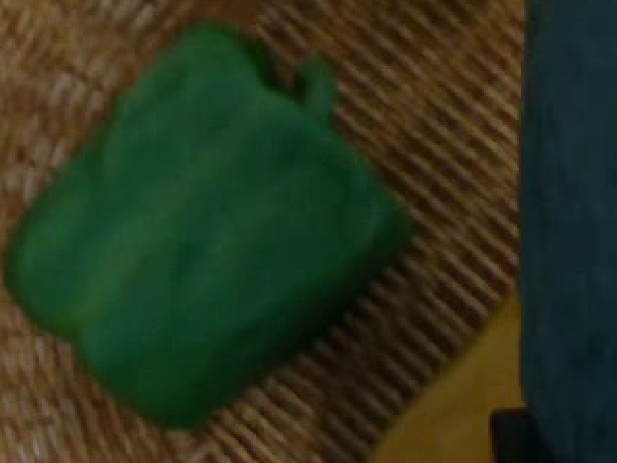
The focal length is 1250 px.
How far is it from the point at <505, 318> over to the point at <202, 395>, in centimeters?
7.0
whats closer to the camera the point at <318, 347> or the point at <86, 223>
point at <86, 223>
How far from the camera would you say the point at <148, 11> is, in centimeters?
32.7
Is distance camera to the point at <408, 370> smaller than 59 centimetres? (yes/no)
yes
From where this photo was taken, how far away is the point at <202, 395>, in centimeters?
28.3
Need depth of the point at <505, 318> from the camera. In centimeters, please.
27.2
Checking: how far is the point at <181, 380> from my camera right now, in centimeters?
27.9
